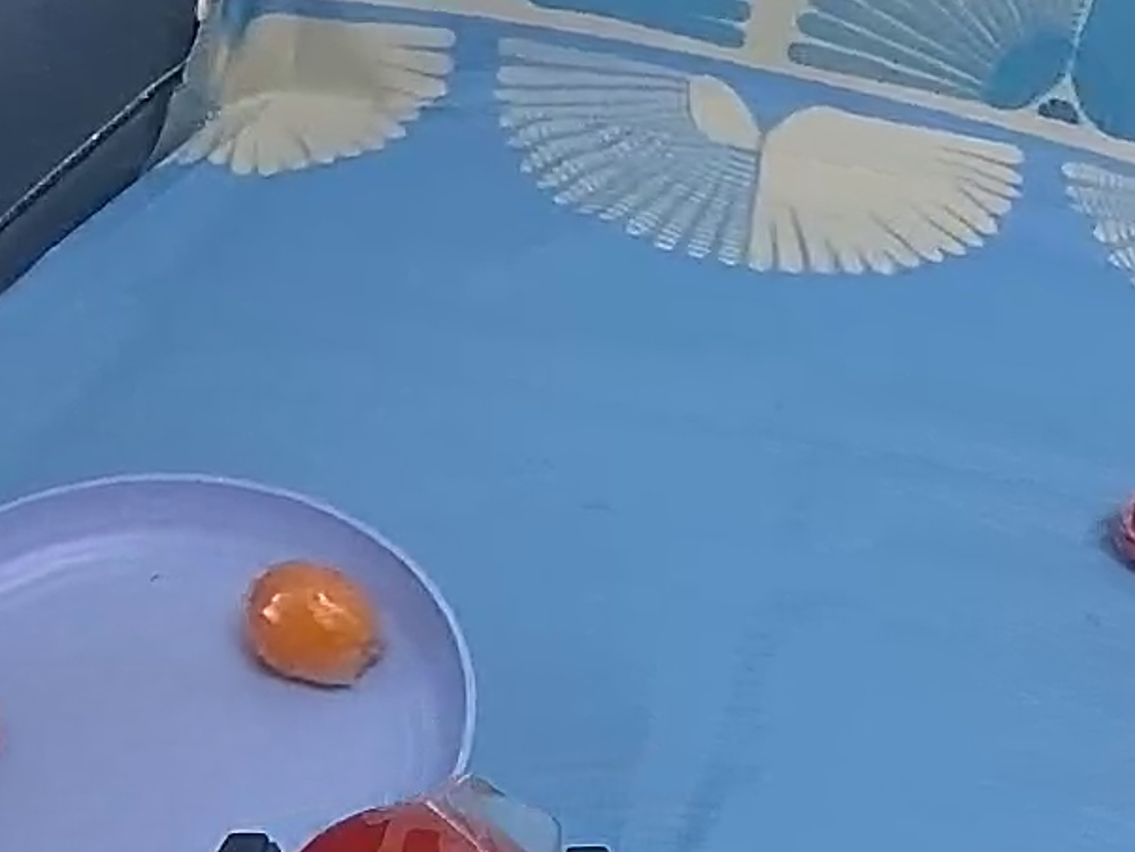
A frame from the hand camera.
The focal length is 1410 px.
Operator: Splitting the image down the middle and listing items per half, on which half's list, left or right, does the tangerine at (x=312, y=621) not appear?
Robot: right
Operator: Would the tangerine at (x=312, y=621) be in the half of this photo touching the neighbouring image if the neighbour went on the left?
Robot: yes
